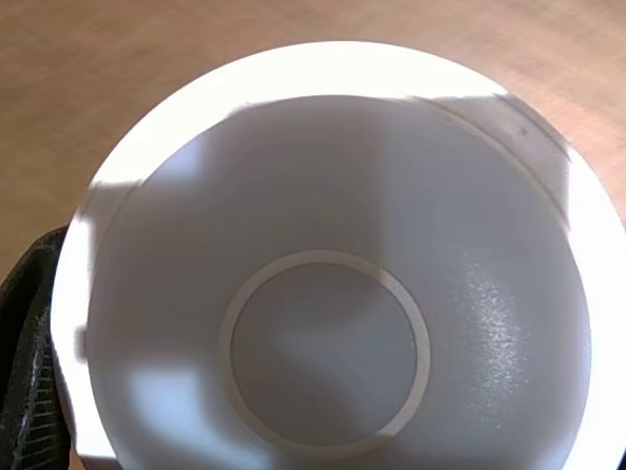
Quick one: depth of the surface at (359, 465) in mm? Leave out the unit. 83
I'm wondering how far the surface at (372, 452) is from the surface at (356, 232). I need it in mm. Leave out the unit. 27
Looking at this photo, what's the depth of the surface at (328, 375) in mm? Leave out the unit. 83
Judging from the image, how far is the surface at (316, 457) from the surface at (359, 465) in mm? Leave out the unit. 5
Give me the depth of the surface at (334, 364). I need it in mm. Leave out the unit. 83
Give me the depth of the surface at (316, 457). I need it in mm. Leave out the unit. 82
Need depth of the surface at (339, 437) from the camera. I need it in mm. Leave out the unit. 82
